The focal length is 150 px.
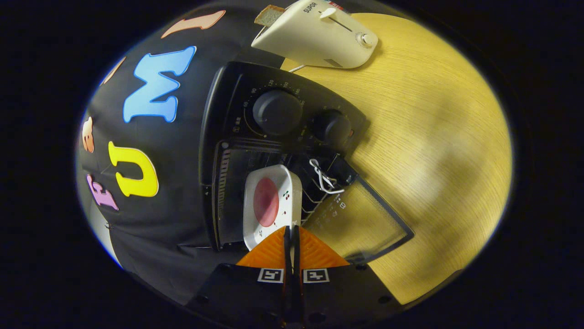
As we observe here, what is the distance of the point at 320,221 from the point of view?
0.229 metres

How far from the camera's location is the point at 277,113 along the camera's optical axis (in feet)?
0.310

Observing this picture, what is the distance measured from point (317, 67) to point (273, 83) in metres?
0.290

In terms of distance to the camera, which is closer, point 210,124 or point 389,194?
point 210,124

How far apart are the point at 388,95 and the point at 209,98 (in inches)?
8.49

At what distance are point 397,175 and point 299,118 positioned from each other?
0.446 feet

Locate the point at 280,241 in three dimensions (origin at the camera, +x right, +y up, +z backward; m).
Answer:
(-0.013, -0.073, -0.110)

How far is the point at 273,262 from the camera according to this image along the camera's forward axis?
78mm

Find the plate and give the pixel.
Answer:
(272, 203)

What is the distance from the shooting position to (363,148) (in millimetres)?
191

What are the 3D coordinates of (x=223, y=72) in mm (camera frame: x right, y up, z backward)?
(-48, 71, -68)

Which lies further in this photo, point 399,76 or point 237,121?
point 399,76

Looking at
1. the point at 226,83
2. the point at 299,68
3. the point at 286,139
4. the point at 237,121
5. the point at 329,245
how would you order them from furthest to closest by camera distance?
the point at 299,68, the point at 329,245, the point at 286,139, the point at 237,121, the point at 226,83

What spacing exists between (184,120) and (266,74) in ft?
1.675

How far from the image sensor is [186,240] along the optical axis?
0.610 metres

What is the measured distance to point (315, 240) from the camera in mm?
111

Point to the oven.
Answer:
[237,151]

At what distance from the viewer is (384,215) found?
0.144m

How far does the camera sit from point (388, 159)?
15.8 cm
